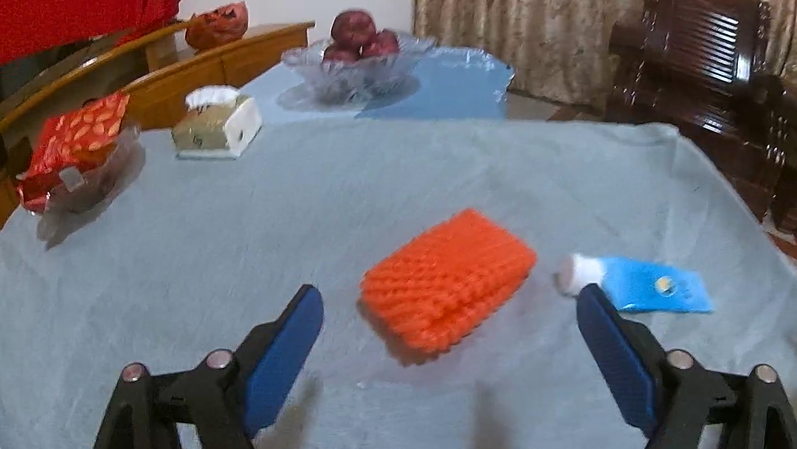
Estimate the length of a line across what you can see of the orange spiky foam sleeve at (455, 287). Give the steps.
Real span ≈ 6.9 cm
Edges: (415, 236), (482, 321)
Span in the image = √((482 − 415)² + (321 − 236)²) = 108 px
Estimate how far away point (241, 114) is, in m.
0.388
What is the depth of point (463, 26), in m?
2.146
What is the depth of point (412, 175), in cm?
35.0
